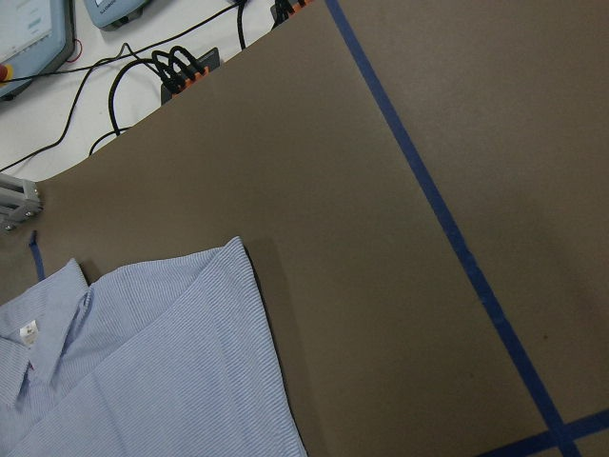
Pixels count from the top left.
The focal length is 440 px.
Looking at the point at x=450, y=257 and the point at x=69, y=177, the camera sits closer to the point at x=450, y=257.
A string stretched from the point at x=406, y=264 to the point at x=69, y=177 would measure 14.9 in.
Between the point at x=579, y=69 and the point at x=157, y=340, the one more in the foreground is the point at x=579, y=69.
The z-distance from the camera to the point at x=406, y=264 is 13.2 in.
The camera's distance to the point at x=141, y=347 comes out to 16.0 in.
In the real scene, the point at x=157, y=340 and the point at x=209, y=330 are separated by 2.2 in, point to point.
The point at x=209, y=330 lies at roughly 15.1 in from the camera.
